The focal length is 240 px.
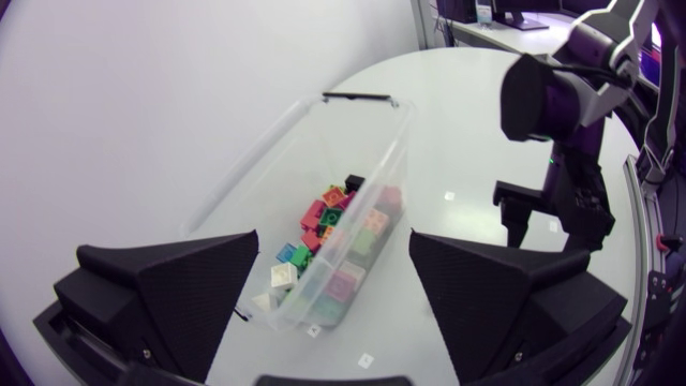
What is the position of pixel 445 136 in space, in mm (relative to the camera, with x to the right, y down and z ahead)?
(235, -80, 466)

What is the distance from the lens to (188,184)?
1.602 ft

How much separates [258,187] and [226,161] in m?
0.292

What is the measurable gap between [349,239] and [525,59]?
0.641 ft

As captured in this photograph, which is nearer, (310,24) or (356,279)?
(356,279)

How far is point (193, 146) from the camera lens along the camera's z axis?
1.578 ft

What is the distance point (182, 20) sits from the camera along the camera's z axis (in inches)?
14.42

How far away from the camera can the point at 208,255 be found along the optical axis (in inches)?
2.49

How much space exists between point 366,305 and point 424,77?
2.117 ft

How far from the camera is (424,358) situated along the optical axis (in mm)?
218

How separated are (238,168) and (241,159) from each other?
13mm

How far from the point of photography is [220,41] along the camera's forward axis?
45.8cm

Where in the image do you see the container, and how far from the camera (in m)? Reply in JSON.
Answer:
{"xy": [257, 161], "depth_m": 0.316}

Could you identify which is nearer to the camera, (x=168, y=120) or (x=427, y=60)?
(x=168, y=120)

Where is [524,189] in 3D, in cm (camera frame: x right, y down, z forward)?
(18.9, 1.4, 18.5)

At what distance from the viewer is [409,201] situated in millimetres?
389

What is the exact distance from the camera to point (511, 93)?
0.143 meters

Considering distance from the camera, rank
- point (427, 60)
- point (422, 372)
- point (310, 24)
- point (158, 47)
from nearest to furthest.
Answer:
point (422, 372)
point (158, 47)
point (310, 24)
point (427, 60)
